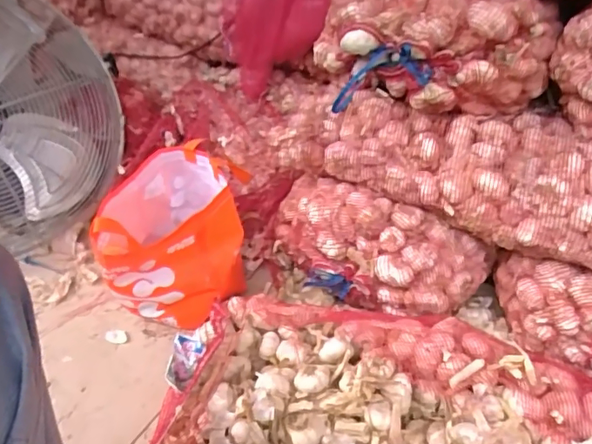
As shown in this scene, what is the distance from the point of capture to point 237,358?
74.7cm

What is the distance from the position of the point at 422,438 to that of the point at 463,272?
28.3 cm

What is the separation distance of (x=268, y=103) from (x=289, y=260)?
1.255ft

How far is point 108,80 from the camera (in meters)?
1.07

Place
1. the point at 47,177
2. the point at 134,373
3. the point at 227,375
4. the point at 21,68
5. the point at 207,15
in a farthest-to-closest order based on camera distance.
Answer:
1. the point at 21,68
2. the point at 207,15
3. the point at 47,177
4. the point at 134,373
5. the point at 227,375

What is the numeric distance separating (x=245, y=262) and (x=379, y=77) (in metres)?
0.44

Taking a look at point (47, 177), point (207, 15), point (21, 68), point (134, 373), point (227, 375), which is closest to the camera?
point (227, 375)

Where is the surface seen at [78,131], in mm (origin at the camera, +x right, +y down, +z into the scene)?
(-453, -188, 1057)

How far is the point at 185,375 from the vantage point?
692mm

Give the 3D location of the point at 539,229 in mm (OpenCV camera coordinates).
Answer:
(345, 10, 719)

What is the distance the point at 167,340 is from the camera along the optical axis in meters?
0.88

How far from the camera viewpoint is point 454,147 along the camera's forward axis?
29.93 inches

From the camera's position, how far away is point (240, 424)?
2.141 feet

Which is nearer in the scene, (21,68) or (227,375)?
(227,375)

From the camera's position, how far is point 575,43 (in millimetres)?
682

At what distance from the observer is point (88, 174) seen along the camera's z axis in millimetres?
1079

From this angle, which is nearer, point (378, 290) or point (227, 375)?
point (227, 375)

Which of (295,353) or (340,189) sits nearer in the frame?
(295,353)

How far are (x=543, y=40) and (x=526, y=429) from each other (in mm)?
527

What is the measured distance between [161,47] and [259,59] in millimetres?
309

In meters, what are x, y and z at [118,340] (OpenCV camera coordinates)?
(-0.308, 0.207, 0.881)

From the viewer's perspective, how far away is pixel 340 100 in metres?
0.79

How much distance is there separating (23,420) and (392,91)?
2.220 feet
